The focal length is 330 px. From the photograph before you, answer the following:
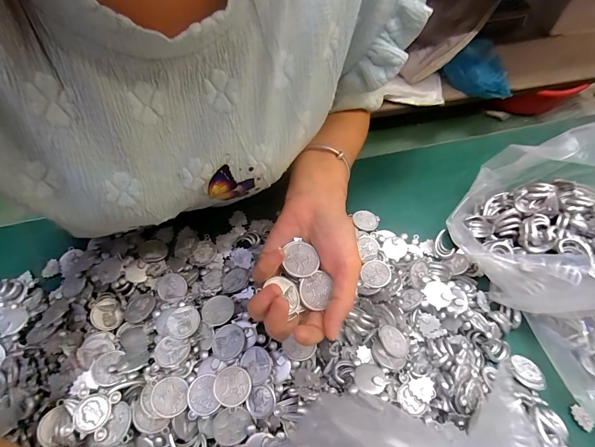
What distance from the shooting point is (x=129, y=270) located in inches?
13.19

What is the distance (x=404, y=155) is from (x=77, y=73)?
1.199 feet

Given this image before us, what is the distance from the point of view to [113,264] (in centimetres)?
33.0

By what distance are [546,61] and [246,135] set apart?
1.546m

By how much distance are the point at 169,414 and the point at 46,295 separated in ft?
0.648

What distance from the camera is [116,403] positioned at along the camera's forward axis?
0.816ft

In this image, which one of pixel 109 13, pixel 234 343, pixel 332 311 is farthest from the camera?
pixel 234 343

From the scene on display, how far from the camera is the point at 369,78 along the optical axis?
0.927ft

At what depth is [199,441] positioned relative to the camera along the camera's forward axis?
257mm

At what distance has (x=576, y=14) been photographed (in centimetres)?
121.1

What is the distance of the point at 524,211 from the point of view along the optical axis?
336 mm

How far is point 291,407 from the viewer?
0.272 meters

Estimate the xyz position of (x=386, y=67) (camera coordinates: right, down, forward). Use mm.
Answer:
(75, -130, 272)

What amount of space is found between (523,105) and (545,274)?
131.1 centimetres

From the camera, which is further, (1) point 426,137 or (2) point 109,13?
(1) point 426,137

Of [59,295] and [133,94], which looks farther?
[59,295]

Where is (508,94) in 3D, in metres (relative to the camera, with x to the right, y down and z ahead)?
(0.710, -0.433, 1.094)

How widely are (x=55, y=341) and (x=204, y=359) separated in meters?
0.144

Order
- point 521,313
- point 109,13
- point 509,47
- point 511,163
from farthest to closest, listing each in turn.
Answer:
point 509,47
point 511,163
point 521,313
point 109,13

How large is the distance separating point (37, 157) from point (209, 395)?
0.673 feet

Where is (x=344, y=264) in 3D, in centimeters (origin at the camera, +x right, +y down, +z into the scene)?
(3.5, 3.0, 24.2)

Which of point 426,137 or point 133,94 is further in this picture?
point 426,137

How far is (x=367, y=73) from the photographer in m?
0.281
